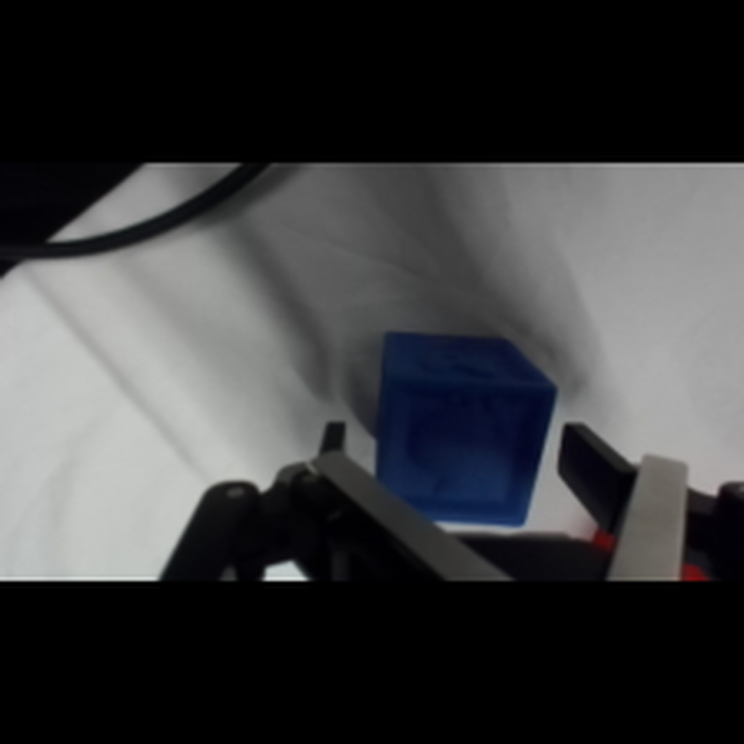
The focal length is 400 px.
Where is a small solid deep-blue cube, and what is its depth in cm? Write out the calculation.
Position in the image: (463, 423)
Endpoints: (379, 422), (544, 436)
Size in pixels = √((544 − 379)² + (436 − 422)²) = 166 px
Physical size ≈ 5.6 cm
Depth = focal length × physical size / size in pixels = 400 × 5.6 / 166 = 13.5 cm
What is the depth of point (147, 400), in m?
0.187
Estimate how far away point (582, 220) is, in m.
0.158
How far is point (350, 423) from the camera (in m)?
0.188
